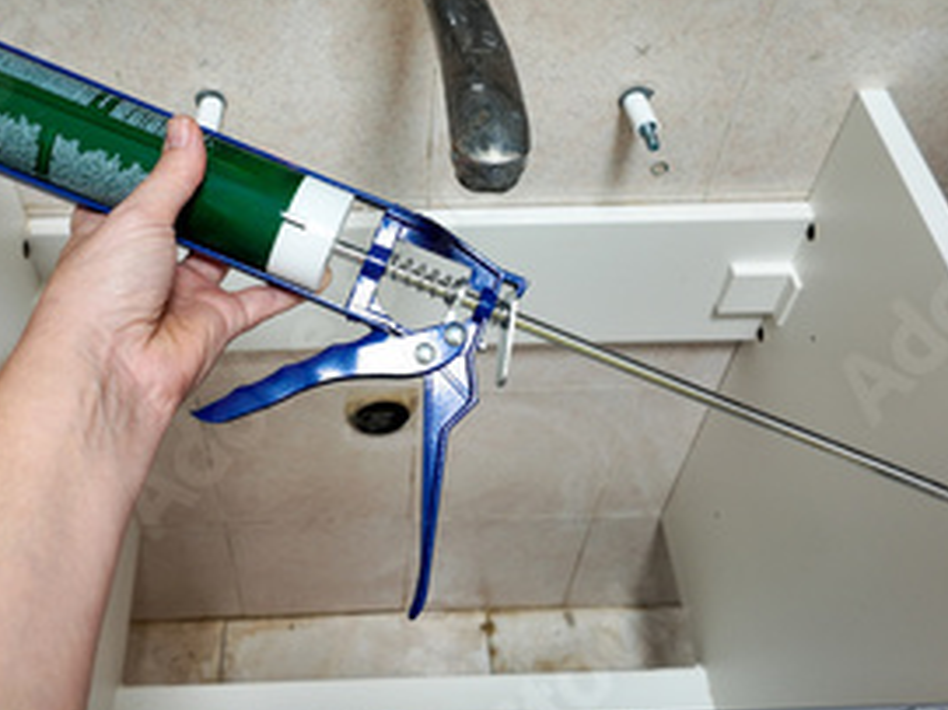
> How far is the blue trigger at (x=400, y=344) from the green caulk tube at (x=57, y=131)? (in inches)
about 5.7 inches
